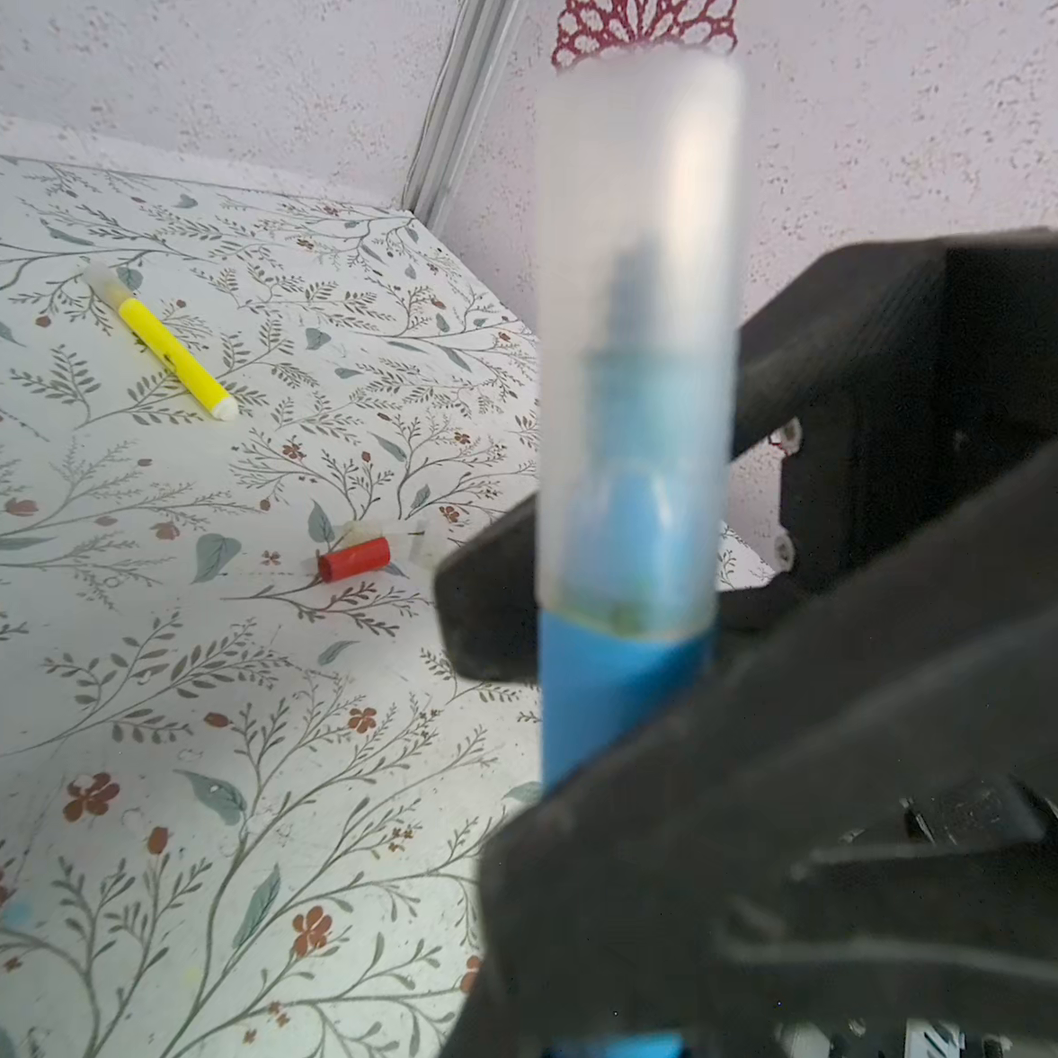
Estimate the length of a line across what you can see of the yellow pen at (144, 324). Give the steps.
Actual size ≈ 14.1 cm
Edge pixels: (88, 265), (233, 418)
Size in the image = √((233 − 88)² + (418 − 265)²) = 211 px
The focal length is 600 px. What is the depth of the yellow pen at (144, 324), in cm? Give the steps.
Depth = focal length × actual size ÷ size in the image = 600 × 14.1 ÷ 211 = 40.1 cm
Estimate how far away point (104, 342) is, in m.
0.371
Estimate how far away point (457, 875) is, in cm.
28.4
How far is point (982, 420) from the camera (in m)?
0.086
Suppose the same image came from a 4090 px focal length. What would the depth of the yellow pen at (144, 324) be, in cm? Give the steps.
Depth = focal length × actual size ÷ size in the image = 4090 × 14.1 ÷ 211 = 273.3 cm
